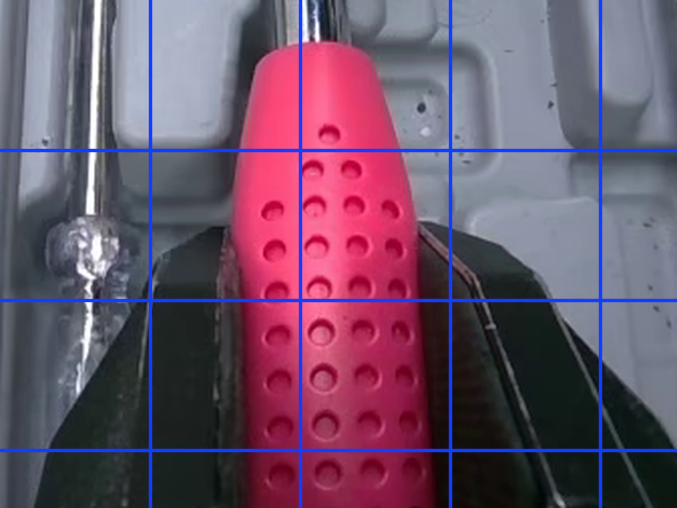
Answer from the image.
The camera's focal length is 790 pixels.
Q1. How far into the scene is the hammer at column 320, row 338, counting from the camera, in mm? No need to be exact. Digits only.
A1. 83

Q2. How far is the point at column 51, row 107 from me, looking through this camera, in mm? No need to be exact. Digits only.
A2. 97

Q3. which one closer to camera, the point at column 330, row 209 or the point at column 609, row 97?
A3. point at column 330, row 209

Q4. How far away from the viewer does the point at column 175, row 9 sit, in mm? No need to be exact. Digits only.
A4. 100

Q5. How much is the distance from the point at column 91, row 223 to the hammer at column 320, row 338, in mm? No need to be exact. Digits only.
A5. 36

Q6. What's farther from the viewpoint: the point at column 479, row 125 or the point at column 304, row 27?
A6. point at column 479, row 125

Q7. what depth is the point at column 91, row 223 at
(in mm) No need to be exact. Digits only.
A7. 99

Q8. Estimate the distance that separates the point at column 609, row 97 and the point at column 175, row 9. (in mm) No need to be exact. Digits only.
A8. 62

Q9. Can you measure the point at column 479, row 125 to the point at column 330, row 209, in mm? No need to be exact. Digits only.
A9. 45

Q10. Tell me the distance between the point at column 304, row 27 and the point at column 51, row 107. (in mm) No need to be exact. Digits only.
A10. 34

